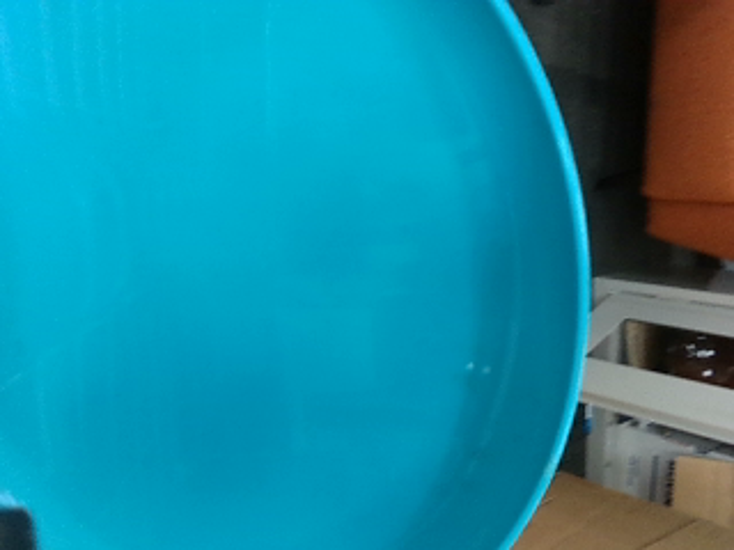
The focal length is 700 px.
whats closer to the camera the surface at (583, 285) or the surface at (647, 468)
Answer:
surface at (583, 285)
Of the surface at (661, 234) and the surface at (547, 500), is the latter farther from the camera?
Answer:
no
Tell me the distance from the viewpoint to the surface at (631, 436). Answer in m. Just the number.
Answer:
1.99
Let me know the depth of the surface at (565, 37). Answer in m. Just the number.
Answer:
1.79
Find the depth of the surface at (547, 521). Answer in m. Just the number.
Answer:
1.40
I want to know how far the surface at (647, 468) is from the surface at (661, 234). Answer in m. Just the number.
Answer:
0.66
